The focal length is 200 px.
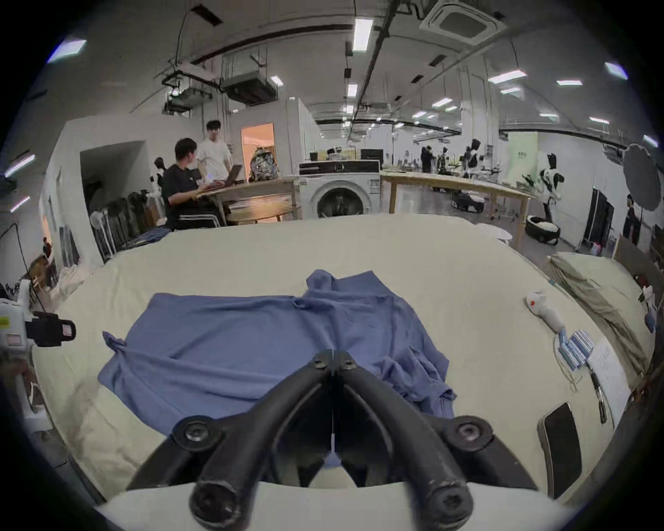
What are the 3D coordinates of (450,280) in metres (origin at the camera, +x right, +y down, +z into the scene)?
(0.293, 0.037, 0.432)

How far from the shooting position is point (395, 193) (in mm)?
1412

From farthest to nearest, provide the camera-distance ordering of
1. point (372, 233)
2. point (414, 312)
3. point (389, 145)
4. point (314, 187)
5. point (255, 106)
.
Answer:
point (389, 145), point (255, 106), point (314, 187), point (372, 233), point (414, 312)

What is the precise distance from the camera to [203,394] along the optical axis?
21.1cm

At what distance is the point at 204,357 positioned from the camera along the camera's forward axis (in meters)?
0.268

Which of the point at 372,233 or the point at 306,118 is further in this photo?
the point at 306,118

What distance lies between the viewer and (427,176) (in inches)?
53.22

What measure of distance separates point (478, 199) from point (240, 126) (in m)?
6.944

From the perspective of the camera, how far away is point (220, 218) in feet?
5.134

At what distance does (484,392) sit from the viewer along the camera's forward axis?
0.188 metres

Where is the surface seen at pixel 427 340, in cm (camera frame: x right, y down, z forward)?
(15.2, 11.8, 27.3)

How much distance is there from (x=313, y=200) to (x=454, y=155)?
6.679 meters

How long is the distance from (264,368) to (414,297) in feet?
1.050

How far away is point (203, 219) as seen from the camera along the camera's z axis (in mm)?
1477

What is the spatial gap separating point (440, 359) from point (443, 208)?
4515 millimetres

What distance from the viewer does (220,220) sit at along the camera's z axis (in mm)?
1563

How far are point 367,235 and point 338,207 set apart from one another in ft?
2.671

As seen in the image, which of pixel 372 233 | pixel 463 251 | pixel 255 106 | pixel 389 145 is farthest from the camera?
pixel 389 145

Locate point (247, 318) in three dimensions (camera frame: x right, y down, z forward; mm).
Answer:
(-164, 103, 352)

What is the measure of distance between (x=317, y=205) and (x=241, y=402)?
1.374 m

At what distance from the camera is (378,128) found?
21.016 ft

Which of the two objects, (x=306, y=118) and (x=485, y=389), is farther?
(x=306, y=118)

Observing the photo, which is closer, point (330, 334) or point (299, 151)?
point (330, 334)
